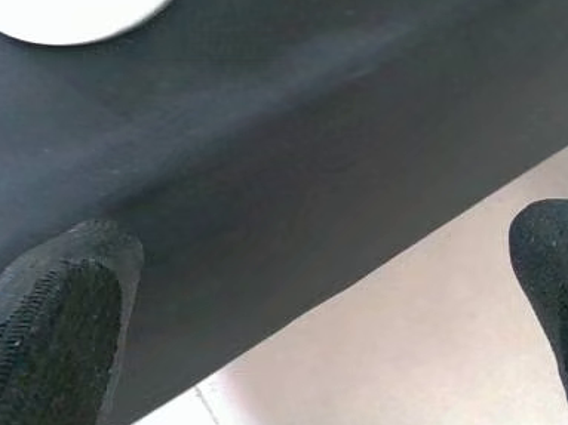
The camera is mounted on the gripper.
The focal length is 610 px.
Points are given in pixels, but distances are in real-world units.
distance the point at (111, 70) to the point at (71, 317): 115 mm
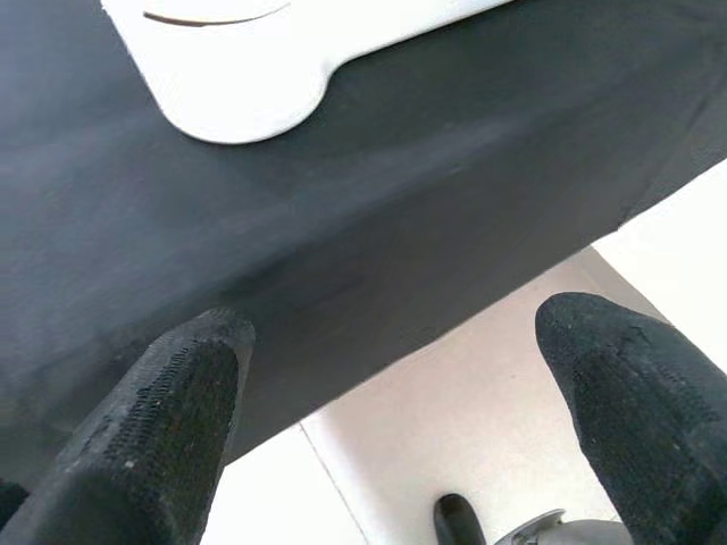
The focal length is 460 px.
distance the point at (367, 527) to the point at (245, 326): 752 mm
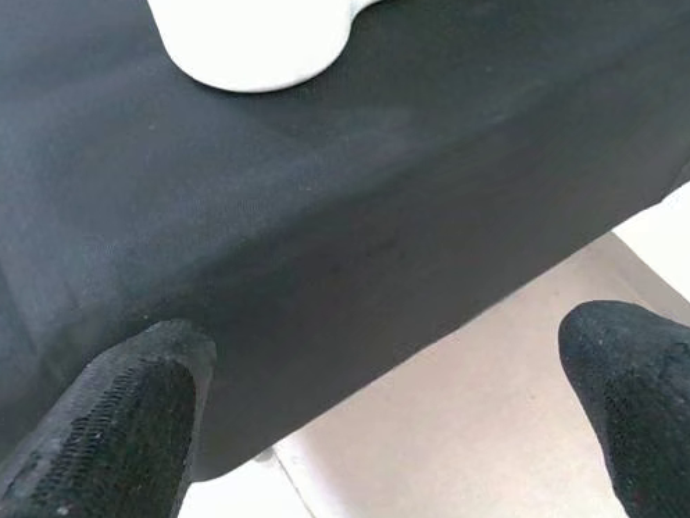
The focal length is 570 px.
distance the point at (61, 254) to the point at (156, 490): 108 mm
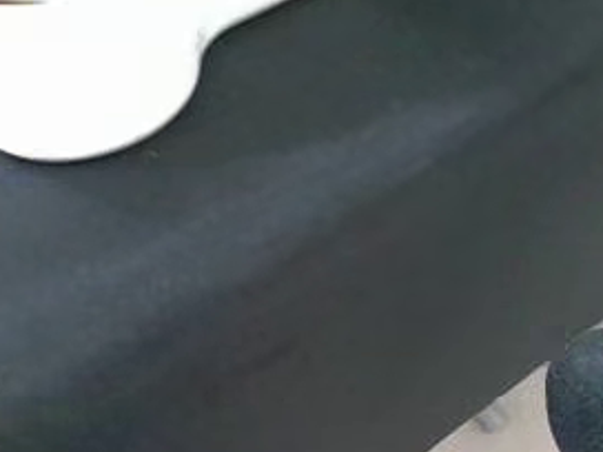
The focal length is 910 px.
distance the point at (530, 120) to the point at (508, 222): 29 mm
